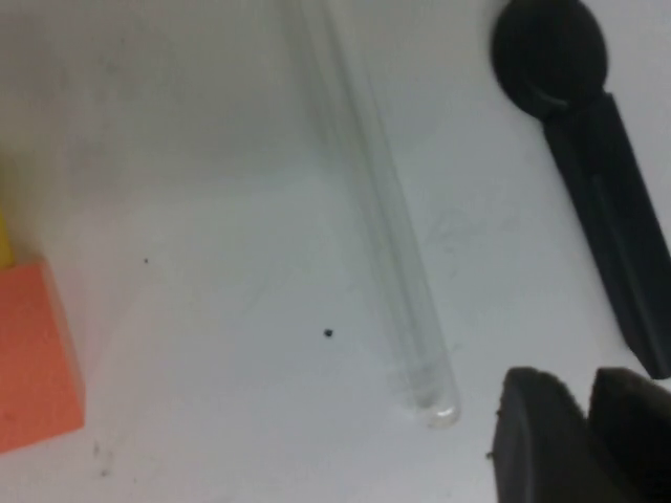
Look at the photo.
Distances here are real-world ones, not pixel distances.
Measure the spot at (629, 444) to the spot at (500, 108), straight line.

126 millimetres

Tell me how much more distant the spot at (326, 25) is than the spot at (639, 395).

81 millimetres

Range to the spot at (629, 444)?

102 millimetres

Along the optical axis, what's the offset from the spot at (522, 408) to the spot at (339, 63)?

89 millimetres

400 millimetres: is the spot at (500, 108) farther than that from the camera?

No

